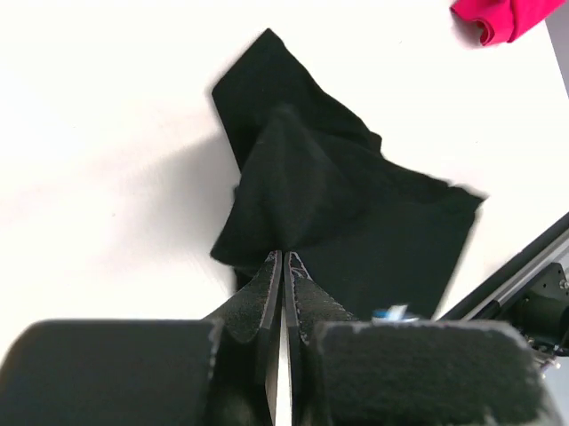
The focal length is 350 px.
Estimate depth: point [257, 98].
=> 363mm.
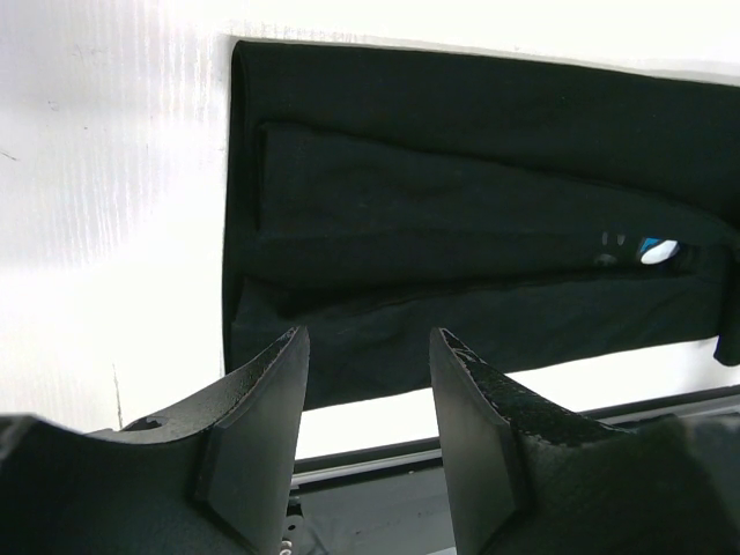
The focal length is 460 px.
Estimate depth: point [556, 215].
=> 321mm.
